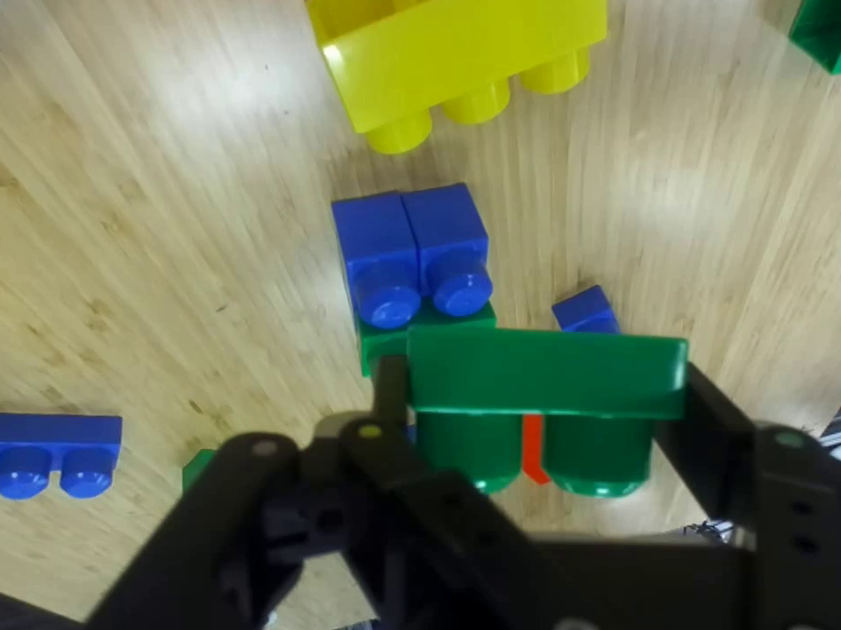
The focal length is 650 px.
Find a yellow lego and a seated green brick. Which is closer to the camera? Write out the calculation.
Yellow lego: at (425, 50), depth ≈ 21.3 cm
Seated green brick: at (488, 371), depth ≈ 14.2 cm
Compare the depths: 14.2 < 21.3
Closer to the camera: seated green brick
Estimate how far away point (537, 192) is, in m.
0.318
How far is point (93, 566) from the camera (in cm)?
53.5
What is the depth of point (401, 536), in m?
0.096
